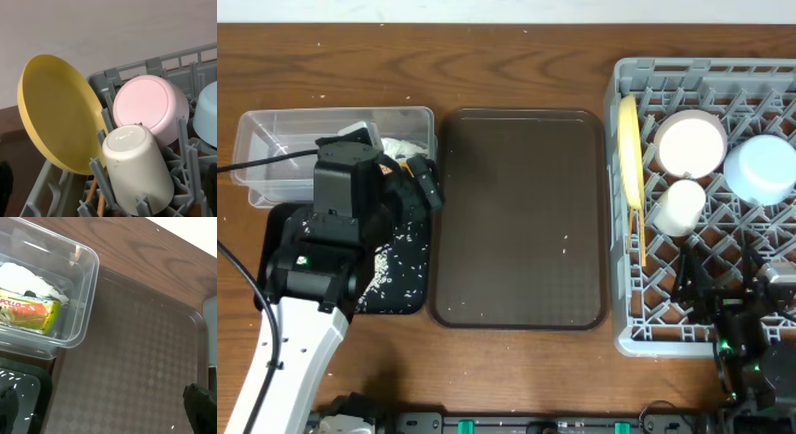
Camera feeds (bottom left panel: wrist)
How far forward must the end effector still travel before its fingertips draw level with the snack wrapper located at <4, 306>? about 18.1 centimetres
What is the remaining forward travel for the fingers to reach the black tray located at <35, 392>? about 13.2 centimetres
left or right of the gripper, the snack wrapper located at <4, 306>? left
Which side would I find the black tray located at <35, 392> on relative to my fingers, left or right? left
